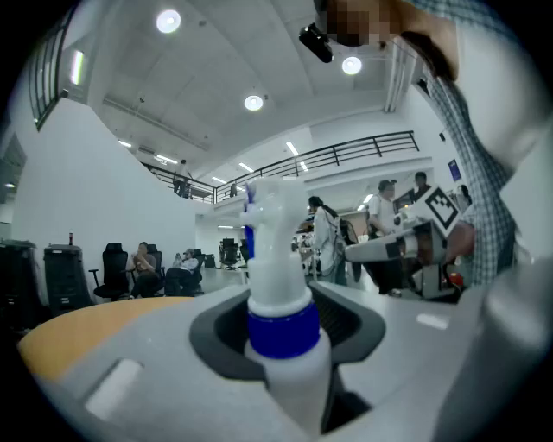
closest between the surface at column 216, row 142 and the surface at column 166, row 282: surface at column 166, row 282
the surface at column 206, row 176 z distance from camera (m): 6.33
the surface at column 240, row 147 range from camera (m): 4.24
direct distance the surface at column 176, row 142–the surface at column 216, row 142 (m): 1.61
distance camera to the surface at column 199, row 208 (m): 4.08
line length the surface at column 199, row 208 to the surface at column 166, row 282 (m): 3.12
